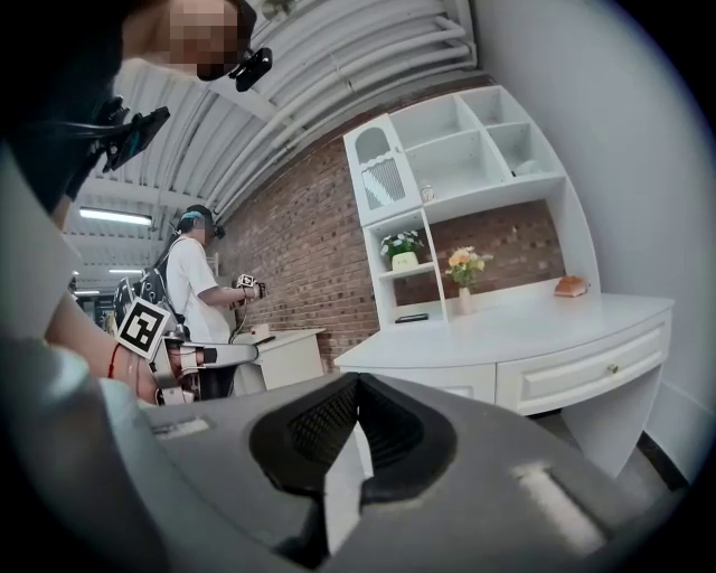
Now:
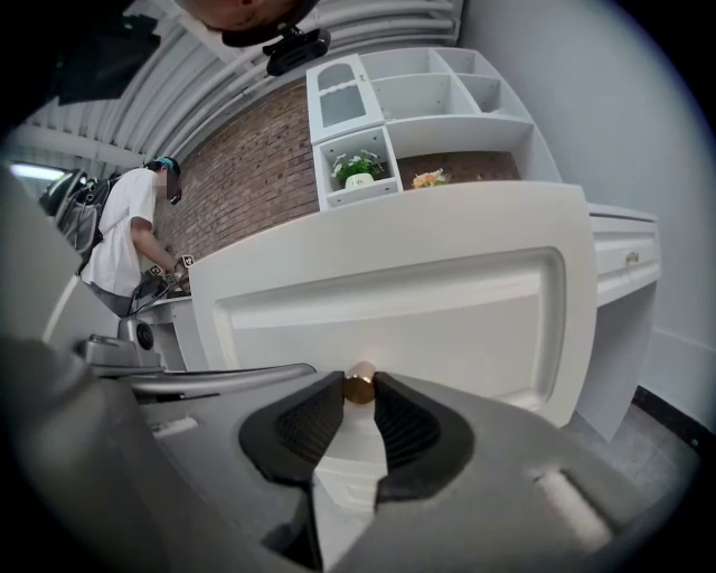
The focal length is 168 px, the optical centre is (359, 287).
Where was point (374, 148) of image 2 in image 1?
[414, 225]
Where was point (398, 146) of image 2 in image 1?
[436, 214]
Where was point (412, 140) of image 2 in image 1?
[447, 210]
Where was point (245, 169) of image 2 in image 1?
[301, 224]
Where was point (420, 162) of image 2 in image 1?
[457, 221]
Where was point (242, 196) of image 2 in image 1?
[301, 249]
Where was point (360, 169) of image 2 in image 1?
[404, 249]
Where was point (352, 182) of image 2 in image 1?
[398, 262]
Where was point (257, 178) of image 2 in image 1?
[314, 234]
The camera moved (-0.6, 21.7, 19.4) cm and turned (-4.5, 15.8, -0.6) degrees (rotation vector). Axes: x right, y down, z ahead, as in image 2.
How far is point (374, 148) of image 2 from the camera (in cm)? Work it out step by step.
In image 1: (414, 225)
Lens distortion: too large to triangulate
Estimated depth ≈ 59.5 cm
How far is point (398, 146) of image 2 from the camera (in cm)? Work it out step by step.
In image 1: (436, 214)
Lens distortion: too large to triangulate
Estimated depth ≈ 61.6 cm
